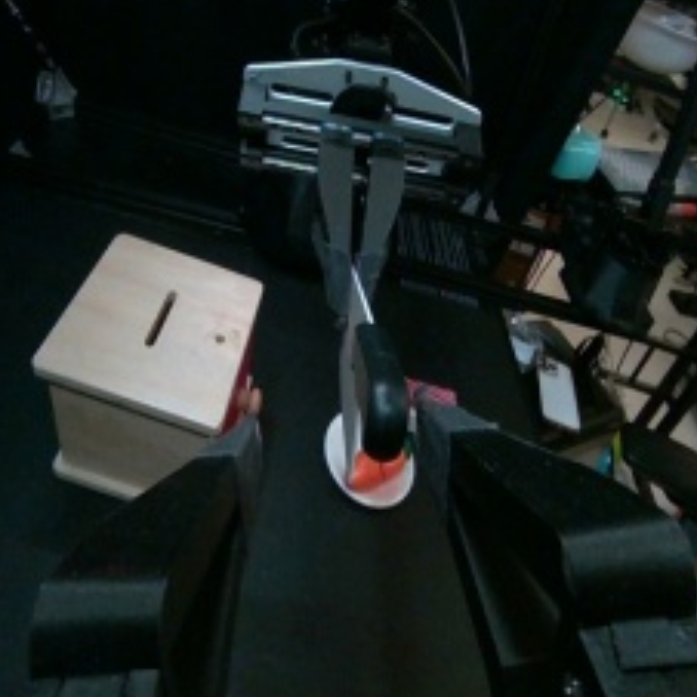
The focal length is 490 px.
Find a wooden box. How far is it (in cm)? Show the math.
Position in the image: (146, 362)
Opposite edges: (47, 339), (234, 404)
Apparent size = √((234 - 47)² + (404 - 339)²) = 198 px
Physical size ≈ 14.7 cm
Distance = focal length · physical size / apparent size = 490 · 14.7 / 198 = 36.4 cm
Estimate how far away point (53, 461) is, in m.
0.435
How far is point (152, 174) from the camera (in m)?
0.720
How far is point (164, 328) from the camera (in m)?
0.405
